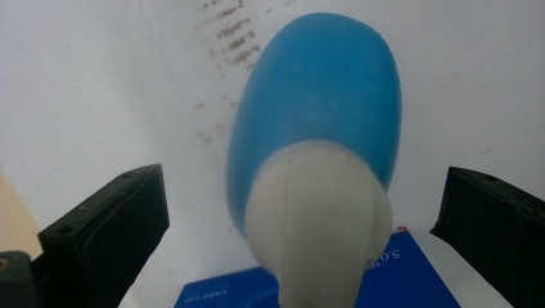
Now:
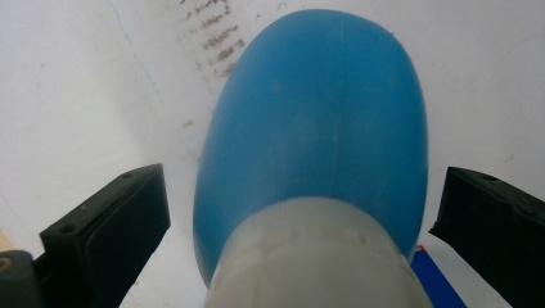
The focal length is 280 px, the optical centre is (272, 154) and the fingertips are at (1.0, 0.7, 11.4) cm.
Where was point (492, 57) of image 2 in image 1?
[475, 57]
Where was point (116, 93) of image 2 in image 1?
[134, 74]
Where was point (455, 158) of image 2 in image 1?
[439, 148]
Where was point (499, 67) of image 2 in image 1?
[481, 67]
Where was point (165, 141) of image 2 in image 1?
[177, 122]
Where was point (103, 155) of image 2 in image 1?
[120, 133]
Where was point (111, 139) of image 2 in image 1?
[128, 118]
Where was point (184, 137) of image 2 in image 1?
[195, 119]
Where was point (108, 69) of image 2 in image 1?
[128, 52]
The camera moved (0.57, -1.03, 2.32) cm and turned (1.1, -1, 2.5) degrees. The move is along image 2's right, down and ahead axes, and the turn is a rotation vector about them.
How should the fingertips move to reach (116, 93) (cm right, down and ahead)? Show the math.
In image 1: (134, 74)
Lens distortion: small
Without the rotation = (134, 74) rotated by (-1.1, 1, -2.5) degrees = (138, 86)
Disparity in x = 138 - 116 = 22 px
Pixels from centre = 138 - 272 = -134 px
Depth = (focal length × move right - pixels from centre × move ahead) / disparity = (280 × 0.57 - (-134) × 2.32) / 22 = (159.6 - (-310.88)) / 22 = 470.48 / 22 = 21.4 cm
Right of the camera ≈ -12.1 cm
Down from the camera ≈ -4.7 cm
From the fingertips = (right, down, depth) - fingertips = (-12.1, -4.7, 21.4) - (1.0, 0.7, 11.4) = (-13.1, -5.4, 10.0) cm
Is that point where the fingertips would close? no
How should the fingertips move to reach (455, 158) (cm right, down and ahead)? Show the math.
In image 1: (439, 148)
Lens distortion: small
Without the rotation = (439, 148) rotated by (-1.1, 1, -2.5) degrees = (445, 146)
Disparity in y = 146 - 158 = -12 px
Pixels from centre = 146 - 154 = -8 px
Depth = (focal length × move down - pixels from centre × move ahead) / disparity = (280 × (-1.03) - (-8) × 2.32) / (-12) = (-288.4 - (-18.56)) / (-12) = -269.84 / (-12) = 22.5 cm
Right of the camera ≈ 14.9 cm
Down from the camera ≈ 0.3 cm
From the fingertips = (right, down, depth) - fingertips = (14.9, 0.3, 22.5) - (1.0, 0.7, 11.4) = (13.9, -0.4, 11.1) cm
Is that point where the fingertips would close? no
